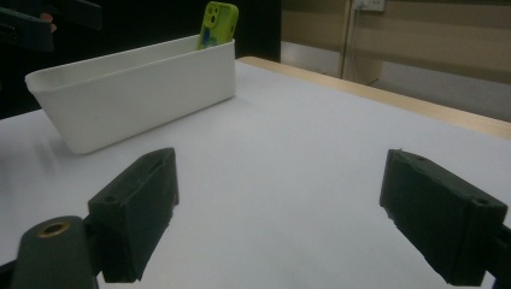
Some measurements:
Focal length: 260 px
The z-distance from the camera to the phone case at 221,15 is 41.9 centimeters.
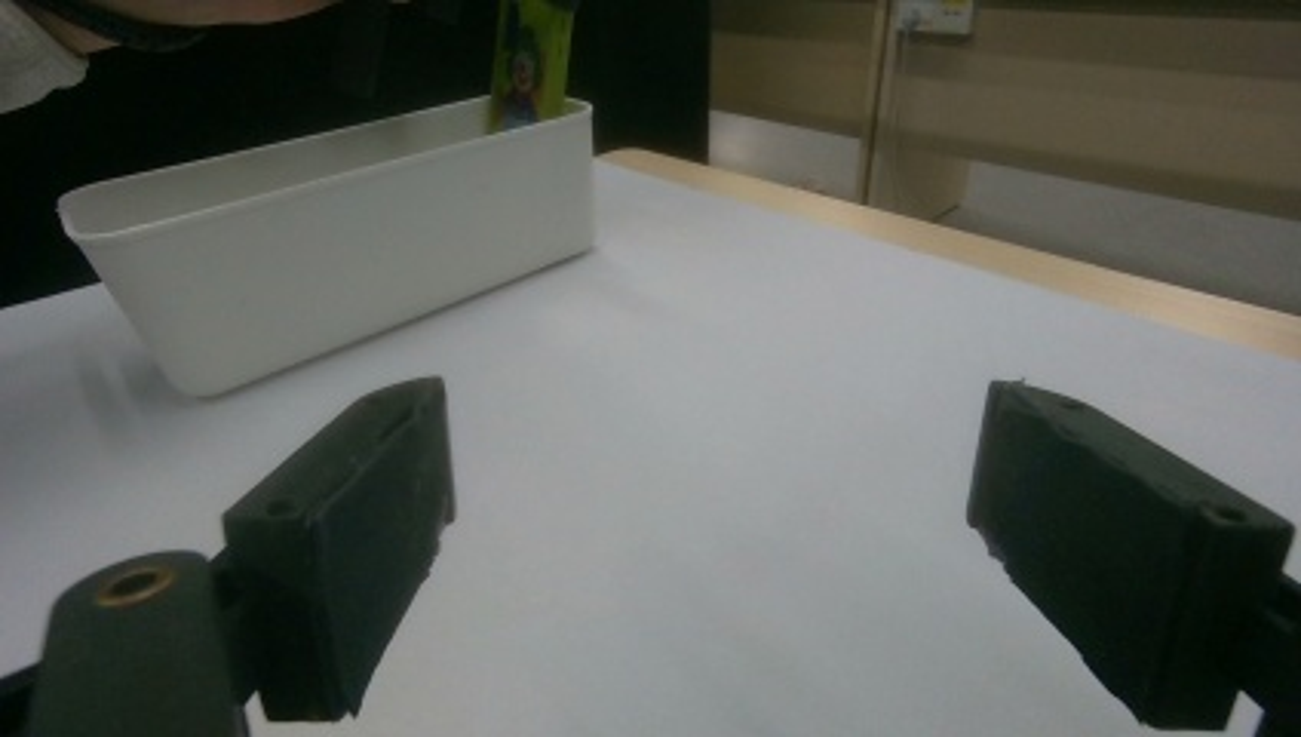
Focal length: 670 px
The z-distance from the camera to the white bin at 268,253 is 32.3 centimeters.
